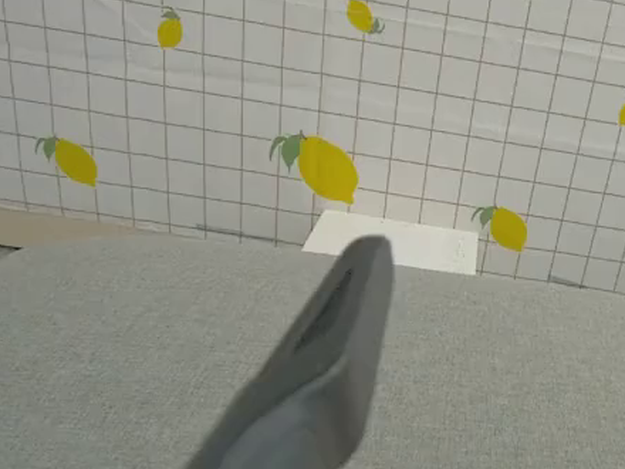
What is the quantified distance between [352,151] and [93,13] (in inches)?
14.35

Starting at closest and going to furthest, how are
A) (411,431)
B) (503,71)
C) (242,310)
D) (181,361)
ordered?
(411,431) → (181,361) → (242,310) → (503,71)

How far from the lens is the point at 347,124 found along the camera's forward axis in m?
0.953

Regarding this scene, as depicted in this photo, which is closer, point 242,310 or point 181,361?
point 181,361

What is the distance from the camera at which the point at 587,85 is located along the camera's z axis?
33.41 inches

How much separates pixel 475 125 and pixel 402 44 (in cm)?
14.2

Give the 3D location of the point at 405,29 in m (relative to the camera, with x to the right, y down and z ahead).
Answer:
(0.114, -0.261, 0.876)

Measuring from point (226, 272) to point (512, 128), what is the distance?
570 millimetres

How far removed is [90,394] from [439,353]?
16.3 cm

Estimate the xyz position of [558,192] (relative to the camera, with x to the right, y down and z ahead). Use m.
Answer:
(0.335, -0.059, 0.925)

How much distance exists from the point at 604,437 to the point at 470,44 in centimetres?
65.4

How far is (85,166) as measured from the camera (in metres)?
1.076

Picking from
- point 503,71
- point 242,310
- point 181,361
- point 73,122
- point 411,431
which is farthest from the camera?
point 73,122

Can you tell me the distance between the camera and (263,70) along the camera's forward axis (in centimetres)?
94.7

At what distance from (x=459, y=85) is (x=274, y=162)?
0.914ft

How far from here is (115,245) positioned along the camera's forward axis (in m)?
0.482

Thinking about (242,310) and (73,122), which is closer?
(242,310)

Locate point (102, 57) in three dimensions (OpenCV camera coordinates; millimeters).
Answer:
(-264, -231, 990)

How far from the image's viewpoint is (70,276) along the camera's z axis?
446mm

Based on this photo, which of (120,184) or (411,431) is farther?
(120,184)

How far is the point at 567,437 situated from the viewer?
30.7 centimetres

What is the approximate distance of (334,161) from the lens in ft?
3.229

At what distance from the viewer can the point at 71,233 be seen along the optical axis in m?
1.131
